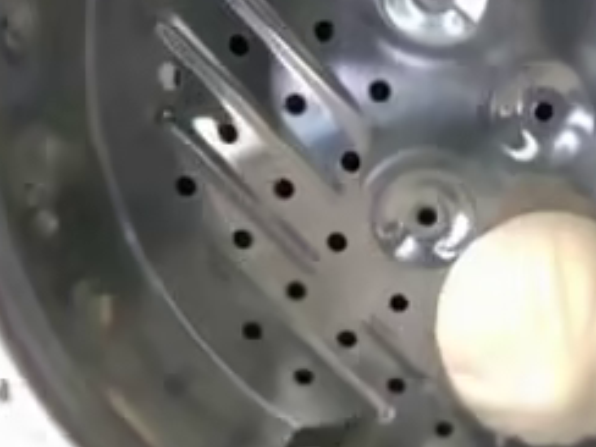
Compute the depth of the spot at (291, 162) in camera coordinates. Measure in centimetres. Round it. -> 27 centimetres
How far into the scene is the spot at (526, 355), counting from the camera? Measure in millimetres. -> 223 millimetres
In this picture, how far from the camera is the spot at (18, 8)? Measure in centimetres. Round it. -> 23 centimetres
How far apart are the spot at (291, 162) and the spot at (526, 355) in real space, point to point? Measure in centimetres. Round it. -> 10 centimetres
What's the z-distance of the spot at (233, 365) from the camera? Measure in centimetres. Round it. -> 29 centimetres
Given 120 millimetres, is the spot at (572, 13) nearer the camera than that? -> no
